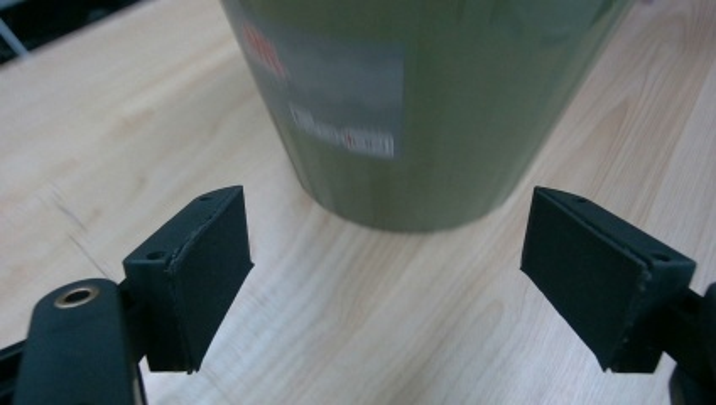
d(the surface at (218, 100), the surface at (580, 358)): 29.7 centimetres
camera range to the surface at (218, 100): 29.9 centimetres
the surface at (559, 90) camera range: 14.4 centimetres
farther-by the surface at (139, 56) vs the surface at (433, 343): 17.4 centimetres
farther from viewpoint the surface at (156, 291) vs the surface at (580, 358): the surface at (580, 358)
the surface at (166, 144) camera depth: 27.0 centimetres
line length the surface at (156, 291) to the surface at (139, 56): 36.6 centimetres
